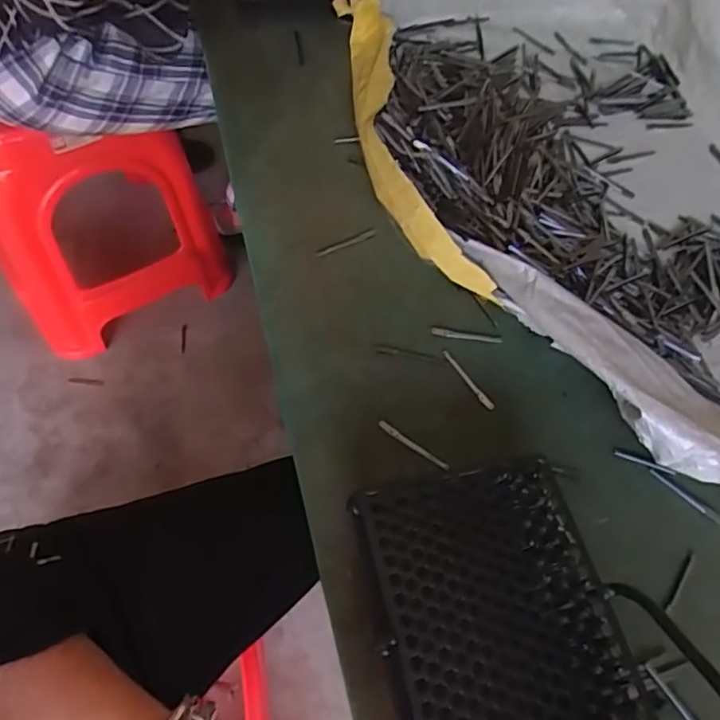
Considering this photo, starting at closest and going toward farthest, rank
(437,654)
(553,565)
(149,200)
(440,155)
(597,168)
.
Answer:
(553,565) < (437,654) < (440,155) < (597,168) < (149,200)

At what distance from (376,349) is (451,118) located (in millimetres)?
301

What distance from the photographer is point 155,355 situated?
1184 mm

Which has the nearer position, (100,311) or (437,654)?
(437,654)

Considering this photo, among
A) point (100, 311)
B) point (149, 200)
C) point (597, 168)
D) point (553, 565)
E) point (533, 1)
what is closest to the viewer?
point (553, 565)

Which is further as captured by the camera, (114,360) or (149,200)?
(149,200)

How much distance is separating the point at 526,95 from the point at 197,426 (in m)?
0.786

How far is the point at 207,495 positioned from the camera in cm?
54.0

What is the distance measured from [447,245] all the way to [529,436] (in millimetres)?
195

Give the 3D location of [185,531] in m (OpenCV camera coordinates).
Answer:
(-0.156, 0.153, 0.511)

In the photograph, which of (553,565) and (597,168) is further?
(597,168)

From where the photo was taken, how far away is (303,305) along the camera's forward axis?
1.784 feet

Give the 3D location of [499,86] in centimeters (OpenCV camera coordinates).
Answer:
(17.2, -33.6, 70.3)

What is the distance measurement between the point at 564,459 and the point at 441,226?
24.3cm

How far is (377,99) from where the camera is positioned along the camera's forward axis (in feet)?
2.053

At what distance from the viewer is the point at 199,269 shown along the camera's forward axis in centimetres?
116.1

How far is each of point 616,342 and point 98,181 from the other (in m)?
1.263

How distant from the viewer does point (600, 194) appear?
636 mm

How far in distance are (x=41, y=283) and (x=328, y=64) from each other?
0.666m

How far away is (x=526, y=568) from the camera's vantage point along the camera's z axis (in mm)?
367

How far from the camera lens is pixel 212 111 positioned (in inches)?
34.23

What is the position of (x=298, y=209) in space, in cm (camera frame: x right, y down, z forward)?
(-6.5, -15.8, 60.2)

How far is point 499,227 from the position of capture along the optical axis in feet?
1.868
